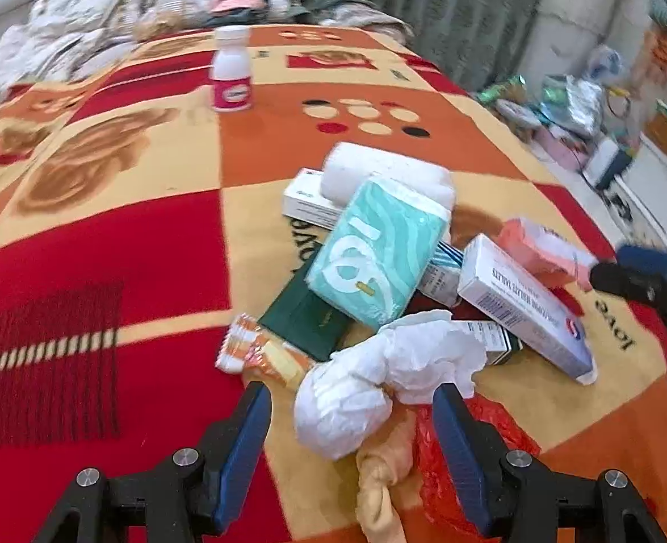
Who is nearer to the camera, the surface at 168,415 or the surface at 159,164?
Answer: the surface at 168,415
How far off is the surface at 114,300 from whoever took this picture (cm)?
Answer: 19.7 cm
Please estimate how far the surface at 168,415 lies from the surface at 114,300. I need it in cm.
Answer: 9.1 cm
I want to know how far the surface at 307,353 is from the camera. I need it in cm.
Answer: 18.2 cm
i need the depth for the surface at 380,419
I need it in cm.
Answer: 13.6 cm
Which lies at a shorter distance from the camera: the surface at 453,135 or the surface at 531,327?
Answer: the surface at 531,327
